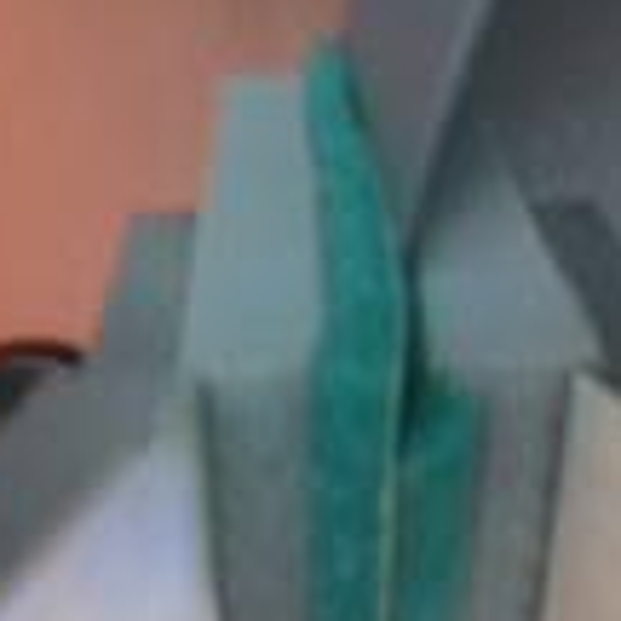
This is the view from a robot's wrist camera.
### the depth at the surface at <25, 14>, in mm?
164 millimeters

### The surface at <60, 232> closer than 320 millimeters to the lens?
yes

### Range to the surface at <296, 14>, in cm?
17 centimeters

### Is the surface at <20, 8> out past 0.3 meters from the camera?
no

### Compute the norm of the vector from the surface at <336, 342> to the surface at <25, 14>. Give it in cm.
14 centimeters

